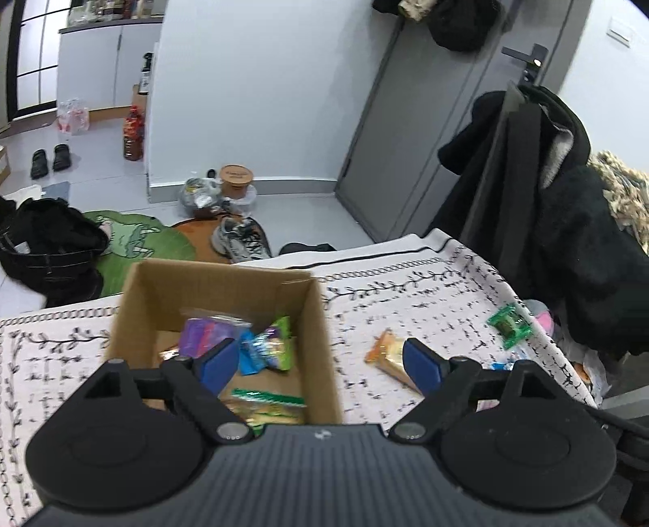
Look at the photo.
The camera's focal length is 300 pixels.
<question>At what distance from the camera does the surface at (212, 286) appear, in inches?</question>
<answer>Roughly 9.4 inches.</answer>
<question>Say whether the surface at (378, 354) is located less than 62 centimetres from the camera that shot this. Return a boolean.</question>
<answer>True</answer>
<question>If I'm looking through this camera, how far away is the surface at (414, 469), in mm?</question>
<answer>Roughly 47 millimetres.</answer>
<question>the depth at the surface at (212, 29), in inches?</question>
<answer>Roughly 29.8 inches.</answer>
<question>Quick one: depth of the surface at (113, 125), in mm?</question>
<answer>Roughly 1510 millimetres.</answer>
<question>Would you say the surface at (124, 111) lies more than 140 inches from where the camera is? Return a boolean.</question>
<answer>False</answer>
